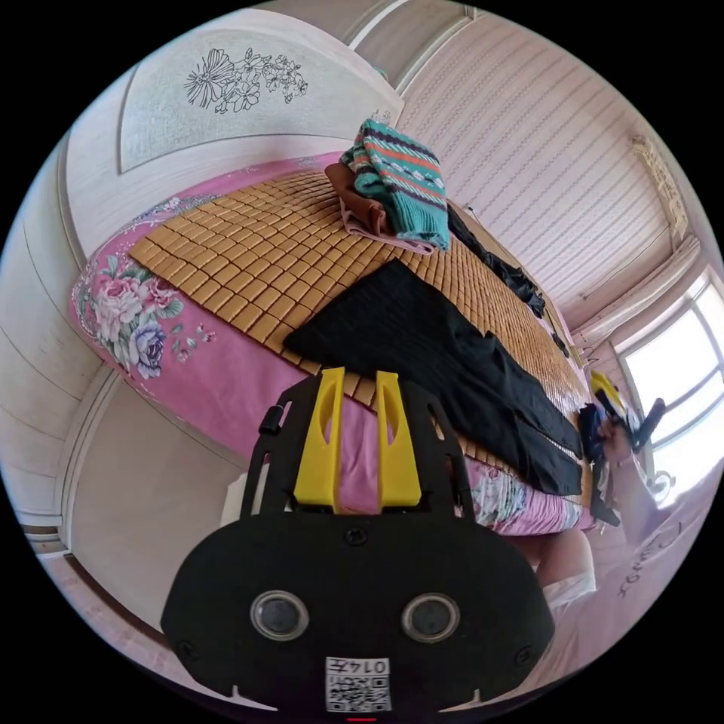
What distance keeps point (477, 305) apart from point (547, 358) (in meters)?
0.45

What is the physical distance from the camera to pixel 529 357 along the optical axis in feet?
1.66

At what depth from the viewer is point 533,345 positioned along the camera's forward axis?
1.880ft

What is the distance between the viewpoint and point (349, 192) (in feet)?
1.01

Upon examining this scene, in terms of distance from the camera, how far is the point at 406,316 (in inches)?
11.83

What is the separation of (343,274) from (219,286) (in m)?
0.17

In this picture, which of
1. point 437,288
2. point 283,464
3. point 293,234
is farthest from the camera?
point 437,288

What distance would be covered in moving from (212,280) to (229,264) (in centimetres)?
3.5

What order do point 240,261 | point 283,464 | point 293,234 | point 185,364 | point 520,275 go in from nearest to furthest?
point 283,464 < point 185,364 < point 240,261 < point 293,234 < point 520,275

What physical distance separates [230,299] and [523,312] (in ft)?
3.01

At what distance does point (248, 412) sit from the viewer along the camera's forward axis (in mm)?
170

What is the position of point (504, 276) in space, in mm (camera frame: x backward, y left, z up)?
(-717, -580, 383)

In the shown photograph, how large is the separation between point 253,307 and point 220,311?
0.04 meters

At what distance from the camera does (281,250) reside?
260mm

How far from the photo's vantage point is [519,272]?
0.78 meters

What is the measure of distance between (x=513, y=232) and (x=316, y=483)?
1909 mm

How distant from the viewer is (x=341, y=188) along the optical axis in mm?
318

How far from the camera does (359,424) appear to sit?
0.21 m

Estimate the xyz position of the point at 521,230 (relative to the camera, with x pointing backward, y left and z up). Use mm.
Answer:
(-1119, -1182, 1039)

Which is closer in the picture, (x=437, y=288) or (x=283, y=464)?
(x=283, y=464)

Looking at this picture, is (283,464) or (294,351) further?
(294,351)

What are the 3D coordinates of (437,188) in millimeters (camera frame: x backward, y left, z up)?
(-366, -168, 418)

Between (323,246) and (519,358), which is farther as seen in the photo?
(519,358)
